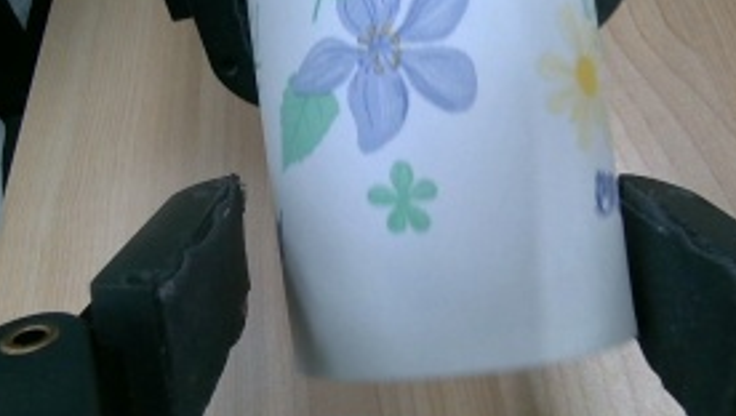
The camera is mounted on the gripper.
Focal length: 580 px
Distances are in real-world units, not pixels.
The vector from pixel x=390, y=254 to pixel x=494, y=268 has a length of 1.2 centimetres.
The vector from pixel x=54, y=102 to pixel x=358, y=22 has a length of 21.7 centimetres.
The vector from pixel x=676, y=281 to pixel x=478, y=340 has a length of 2.9 centimetres.
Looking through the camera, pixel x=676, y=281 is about 7.6 centimetres away.
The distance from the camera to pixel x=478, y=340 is 6.9 centimetres.
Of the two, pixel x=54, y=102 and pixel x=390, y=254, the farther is pixel x=54, y=102.
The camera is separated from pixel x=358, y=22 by 6.9 centimetres.
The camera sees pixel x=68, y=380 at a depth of 5.9 centimetres.
